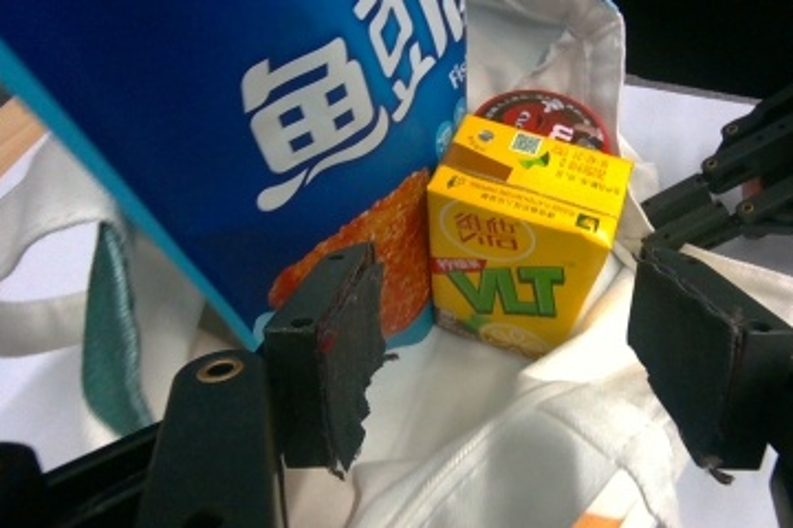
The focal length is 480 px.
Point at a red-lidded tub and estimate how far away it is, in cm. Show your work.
Location: (547, 108)
Edge pixels: (494, 99), (607, 130)
Size in the image = sqrt((607 - 494)**2 + (130 - 99)**2) = 117 px
Physical size ~ 5.6 cm
Depth = focal length * physical size / size in the image = 480 * 5.6 / 117 = 23.0 cm
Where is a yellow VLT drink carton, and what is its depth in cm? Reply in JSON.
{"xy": [523, 254], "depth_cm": 17.1}
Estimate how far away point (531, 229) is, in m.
0.16
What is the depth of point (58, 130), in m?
0.08
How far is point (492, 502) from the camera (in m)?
0.11
